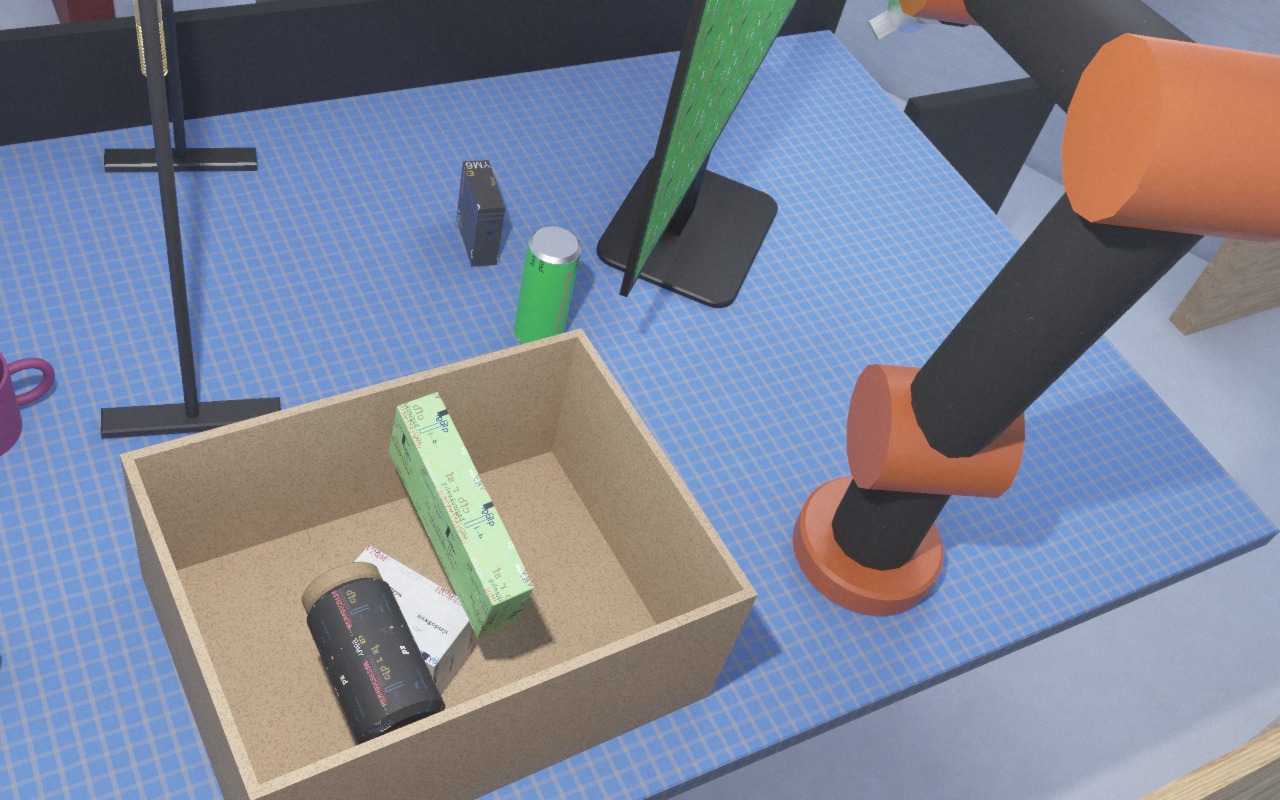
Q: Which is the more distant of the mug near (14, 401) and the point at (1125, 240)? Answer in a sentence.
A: That's the mug near (14, 401).
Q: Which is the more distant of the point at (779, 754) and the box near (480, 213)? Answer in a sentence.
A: That's the point at (779, 754).
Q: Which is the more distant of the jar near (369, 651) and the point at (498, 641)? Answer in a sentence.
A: That's the point at (498, 641).
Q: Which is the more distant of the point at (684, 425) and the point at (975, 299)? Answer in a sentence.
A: That's the point at (975, 299).
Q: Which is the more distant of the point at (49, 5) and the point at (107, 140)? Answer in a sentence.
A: That's the point at (49, 5).
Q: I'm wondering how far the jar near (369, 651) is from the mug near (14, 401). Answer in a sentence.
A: I get 0.45 m.
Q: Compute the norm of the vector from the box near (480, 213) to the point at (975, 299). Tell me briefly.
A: Just about 0.61 m.
